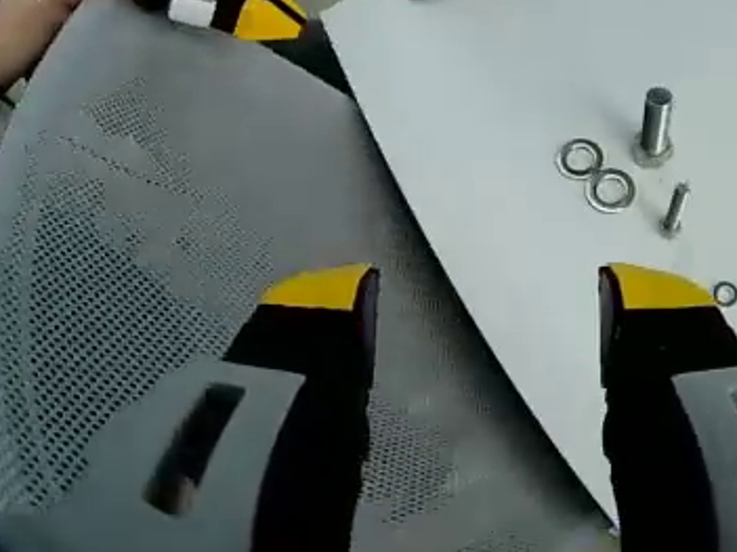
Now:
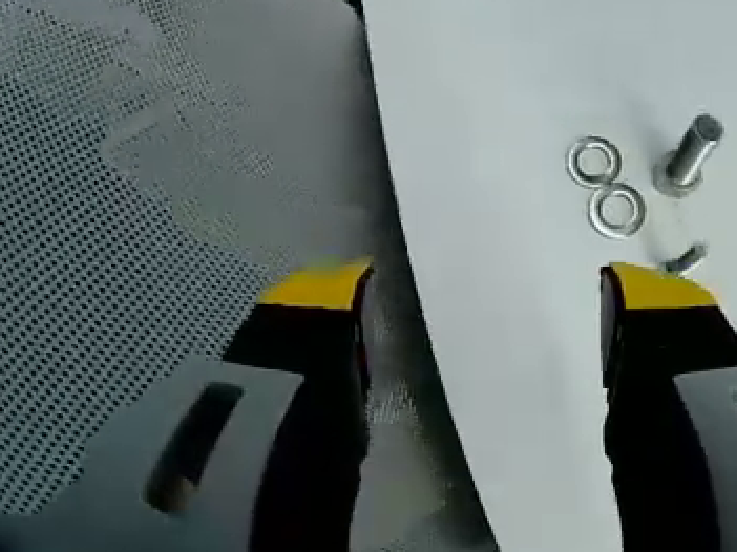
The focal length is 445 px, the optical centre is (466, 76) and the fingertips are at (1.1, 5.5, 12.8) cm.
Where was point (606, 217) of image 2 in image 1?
[602, 198]
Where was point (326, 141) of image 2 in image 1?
[351, 204]
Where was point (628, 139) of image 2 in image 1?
[605, 134]
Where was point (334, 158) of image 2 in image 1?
[359, 225]
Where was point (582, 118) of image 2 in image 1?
[560, 128]
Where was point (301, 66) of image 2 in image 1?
[314, 146]
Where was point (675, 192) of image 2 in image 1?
[654, 162]
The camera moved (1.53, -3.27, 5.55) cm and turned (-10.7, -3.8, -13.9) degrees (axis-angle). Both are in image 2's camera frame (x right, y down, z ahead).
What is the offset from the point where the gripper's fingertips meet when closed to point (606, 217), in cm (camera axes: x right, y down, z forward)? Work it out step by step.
Match in image 1: (602, 198)
Lens distortion: small
Without the rotation = (602, 198) rotated by (10.7, 3.8, 13.9) degrees = (606, 146)
Shift in y = 146 − 217 = -71 px
Pixels from centre = 146 − 76 = 70 px
Depth = (focal length × move down − pixels from centre × move ahead) / shift = (445 × (-3.27) − 70 × 5.55) / (-71) = (-1455.15 − 388.5) / (-71) = -1843.65 / (-71) = 26.0 cm
Right of the camera ≈ 8.8 cm
Down from the camera ≈ 8.9 cm
From the fingertips = (right, down, depth) − fingertips = (8.8, 8.9, 26.0) − (1.1, 5.5, 12.8) = (7.7, 3.4, 13.2) cm
Between the fingers? no
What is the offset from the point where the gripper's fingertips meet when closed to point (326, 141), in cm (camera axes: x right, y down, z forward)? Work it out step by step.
Match in image 1: (351, 204)
Lens distortion: small
Without the rotation = (351, 204) rotated by (10.7, 3.8, 13.9) degrees = (368, 91)
Shift in y = 91 − 141 = -50 px
Pixels from centre = 91 − 76 = 15 px
Depth = (focal length × move down − pixels from centre × move ahead) / shift = (445 × (-3.27) − 15 × 5.55) / (-50) = (-1455.15 − 83.25) / (-50) = -1538.4 / (-50) = 30.8 cm
Right of the camera ≈ -10.1 cm
Down from the camera ≈ 4.7 cm
From the fingertips = (right, down, depth) − fingertips = (-10.1, 4.7, 30.8) − (1.1, 5.5, 12.8) = (-11.2, -0.8, 18.0) cm
Between the fingers? no
